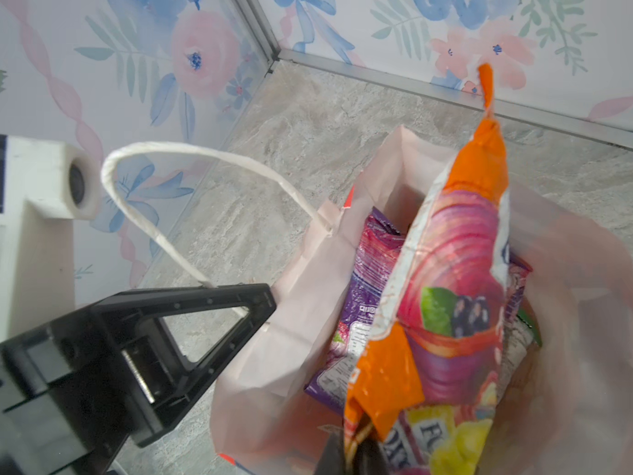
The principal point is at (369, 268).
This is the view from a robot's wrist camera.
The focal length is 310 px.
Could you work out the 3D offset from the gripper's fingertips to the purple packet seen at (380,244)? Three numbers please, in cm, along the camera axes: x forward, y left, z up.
(10.3, -2.1, 6.8)
